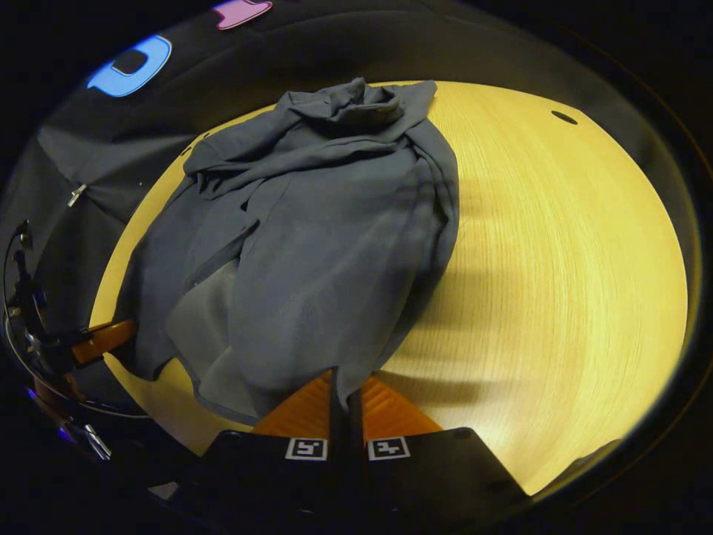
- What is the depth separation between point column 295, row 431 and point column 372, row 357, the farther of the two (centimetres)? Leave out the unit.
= 5.7
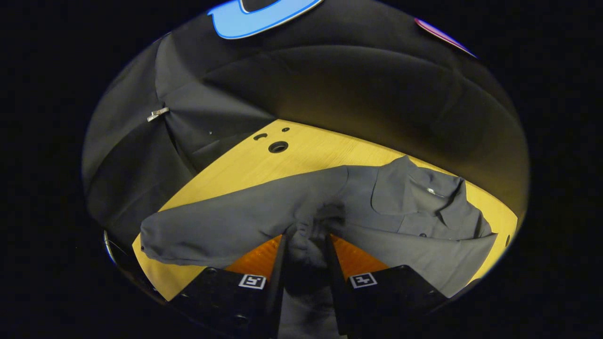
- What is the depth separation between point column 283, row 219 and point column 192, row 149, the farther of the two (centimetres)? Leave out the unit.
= 35.5
